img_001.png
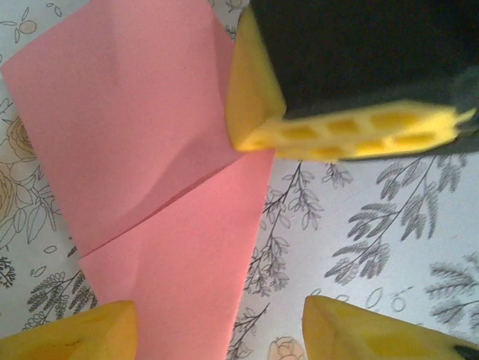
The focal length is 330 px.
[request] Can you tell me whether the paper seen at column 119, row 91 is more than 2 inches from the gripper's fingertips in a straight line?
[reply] Yes.
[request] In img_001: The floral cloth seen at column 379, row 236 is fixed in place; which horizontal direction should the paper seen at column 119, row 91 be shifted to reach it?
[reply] Right.
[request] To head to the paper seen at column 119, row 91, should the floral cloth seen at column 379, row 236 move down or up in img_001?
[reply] Up.
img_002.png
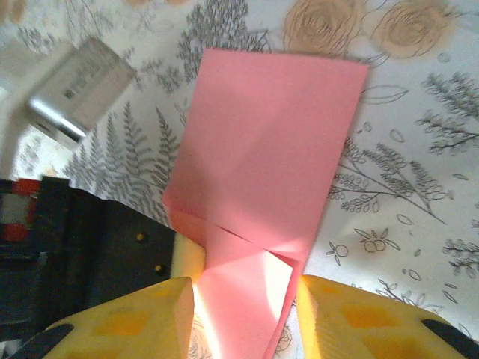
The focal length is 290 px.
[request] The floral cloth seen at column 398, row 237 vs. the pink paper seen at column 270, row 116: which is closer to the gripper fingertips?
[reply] The floral cloth.
